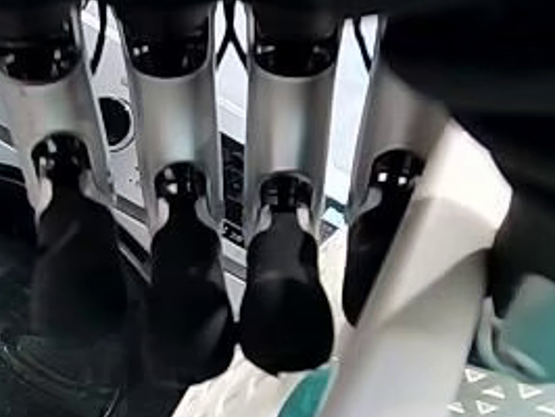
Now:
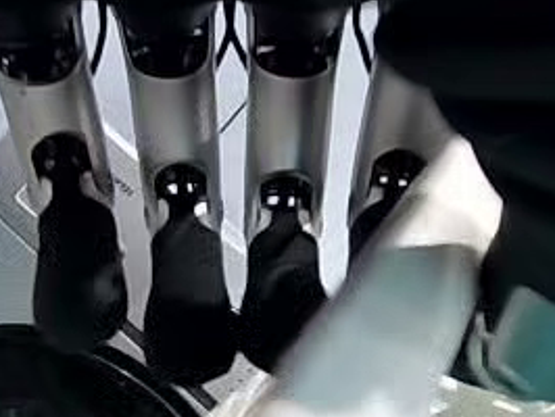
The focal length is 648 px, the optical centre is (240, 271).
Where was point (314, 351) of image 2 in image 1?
moved
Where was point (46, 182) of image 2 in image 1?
moved
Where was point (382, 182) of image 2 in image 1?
on the gripper
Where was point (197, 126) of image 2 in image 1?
on the gripper
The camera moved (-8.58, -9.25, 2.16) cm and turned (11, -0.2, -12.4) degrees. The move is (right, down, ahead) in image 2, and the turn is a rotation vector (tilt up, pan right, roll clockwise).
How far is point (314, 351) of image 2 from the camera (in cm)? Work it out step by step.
Same point in image 1: it moved, so can't triangulate
Depth ≈ 8.1 cm
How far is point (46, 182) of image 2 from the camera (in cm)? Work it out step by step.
Same point in image 1: it moved, so can't triangulate
Depth ≈ 12.4 cm
